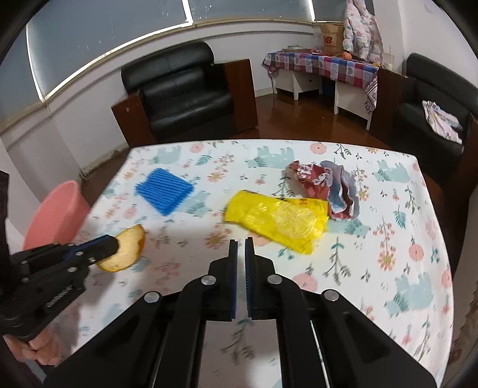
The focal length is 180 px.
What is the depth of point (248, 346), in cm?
10.4
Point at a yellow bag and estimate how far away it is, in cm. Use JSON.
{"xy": [294, 223], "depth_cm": 15.2}
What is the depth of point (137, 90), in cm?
105.7
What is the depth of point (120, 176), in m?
0.281
